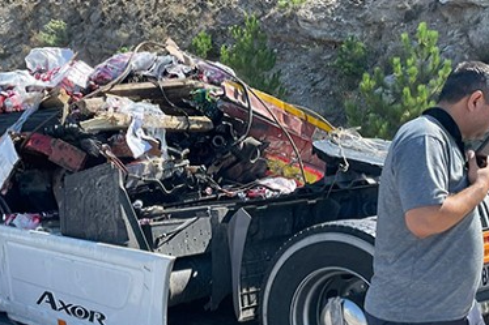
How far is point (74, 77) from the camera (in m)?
6.36
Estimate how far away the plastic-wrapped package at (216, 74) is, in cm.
688.7
